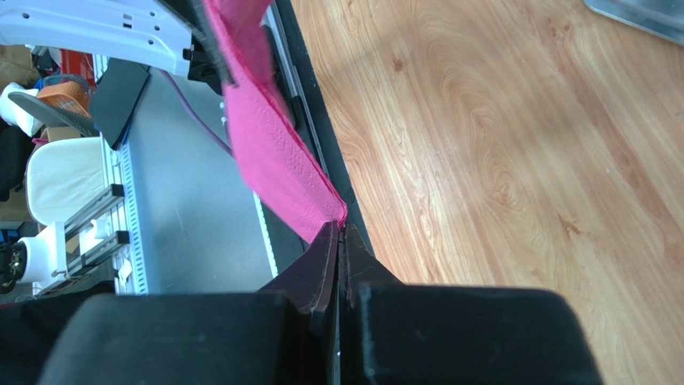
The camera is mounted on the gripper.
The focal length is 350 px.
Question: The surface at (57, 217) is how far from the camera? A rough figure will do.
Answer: 113 cm

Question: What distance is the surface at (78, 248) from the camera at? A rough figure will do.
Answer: 87 cm

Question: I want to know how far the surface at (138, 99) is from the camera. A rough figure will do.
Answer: 77 cm

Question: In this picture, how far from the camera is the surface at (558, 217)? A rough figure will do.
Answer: 33 cm

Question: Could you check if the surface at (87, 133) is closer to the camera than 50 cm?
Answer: no

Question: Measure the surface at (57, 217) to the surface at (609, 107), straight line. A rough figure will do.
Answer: 144 cm

